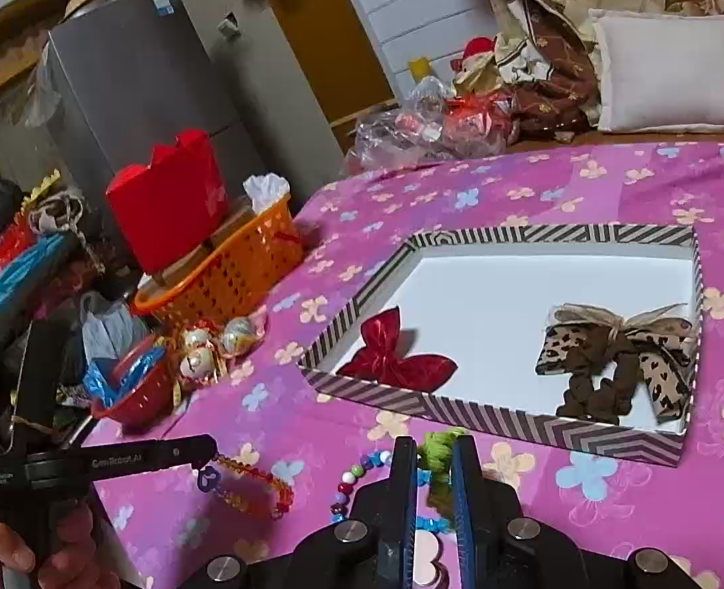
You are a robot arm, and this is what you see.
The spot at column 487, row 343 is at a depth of 343 millimetres.
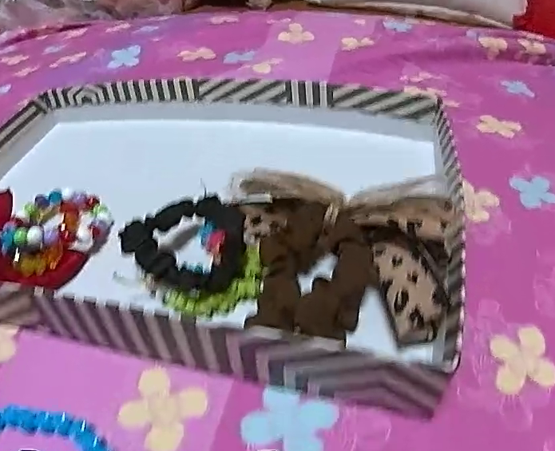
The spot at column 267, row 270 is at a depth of 233 millimetres.
